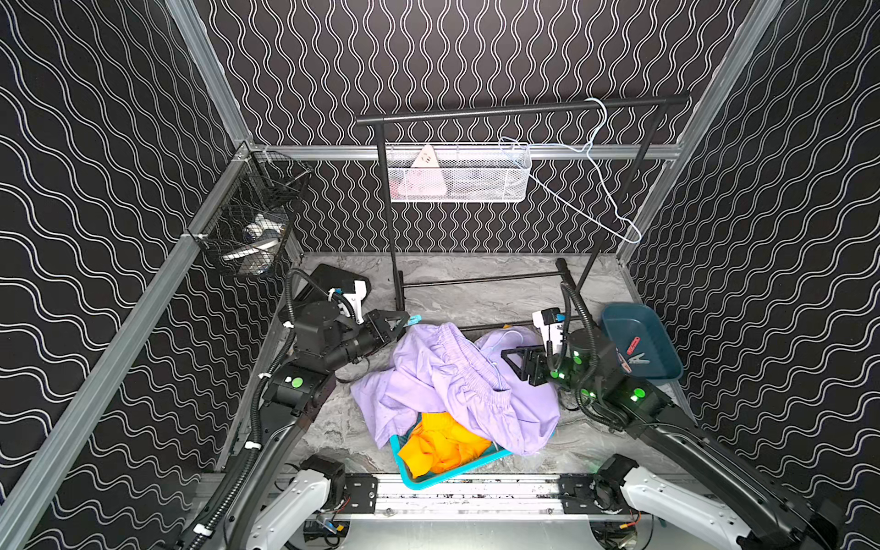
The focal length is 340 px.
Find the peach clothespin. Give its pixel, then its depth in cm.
(624, 365), 94.3 cm
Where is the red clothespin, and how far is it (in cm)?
(635, 341), 97.7 cm
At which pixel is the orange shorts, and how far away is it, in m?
(438, 442), 0.785 m
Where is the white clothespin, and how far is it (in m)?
(637, 359), 0.959 m
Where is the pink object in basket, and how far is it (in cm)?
(425, 177), 88.2 cm
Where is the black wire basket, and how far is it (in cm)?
(242, 229), 85.6 cm
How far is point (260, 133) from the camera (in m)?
0.927
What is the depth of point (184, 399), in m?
0.733
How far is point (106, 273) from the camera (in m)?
0.550
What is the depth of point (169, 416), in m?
0.685
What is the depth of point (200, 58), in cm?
76.2
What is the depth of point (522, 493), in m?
0.775
